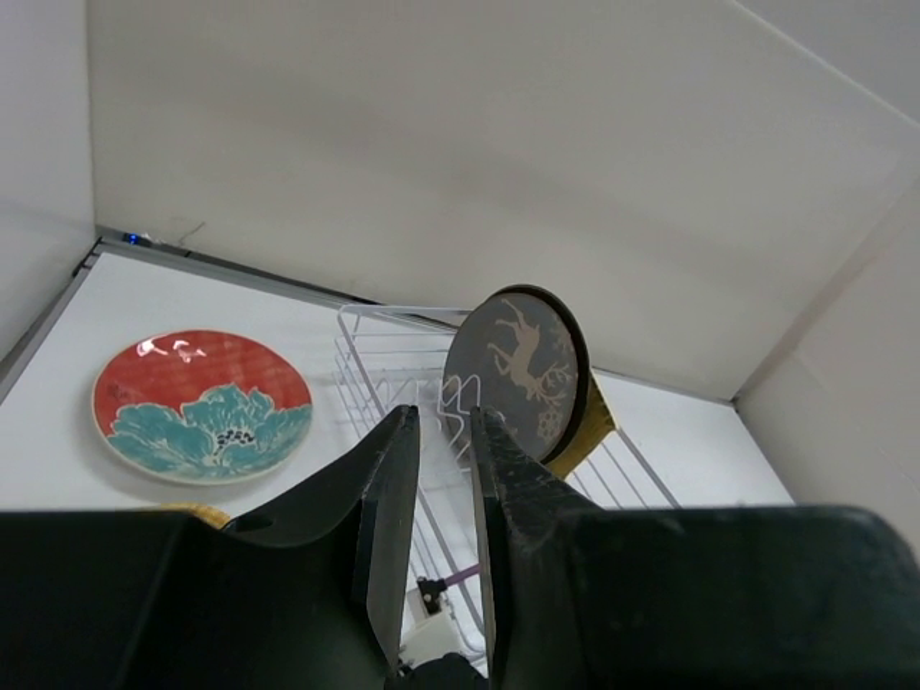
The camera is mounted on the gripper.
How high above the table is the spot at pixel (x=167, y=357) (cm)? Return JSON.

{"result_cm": 1.9}

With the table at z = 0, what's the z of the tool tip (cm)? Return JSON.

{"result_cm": 39.9}

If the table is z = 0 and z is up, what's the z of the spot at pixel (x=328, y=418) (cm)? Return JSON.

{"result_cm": 0.0}

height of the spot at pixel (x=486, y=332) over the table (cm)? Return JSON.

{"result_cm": 13.0}

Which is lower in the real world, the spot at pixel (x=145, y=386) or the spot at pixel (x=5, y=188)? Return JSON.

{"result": "spot at pixel (x=145, y=386)"}

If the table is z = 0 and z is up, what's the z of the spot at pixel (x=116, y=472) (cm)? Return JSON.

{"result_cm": 0.0}

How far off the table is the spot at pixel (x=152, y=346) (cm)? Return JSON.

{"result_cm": 2.5}

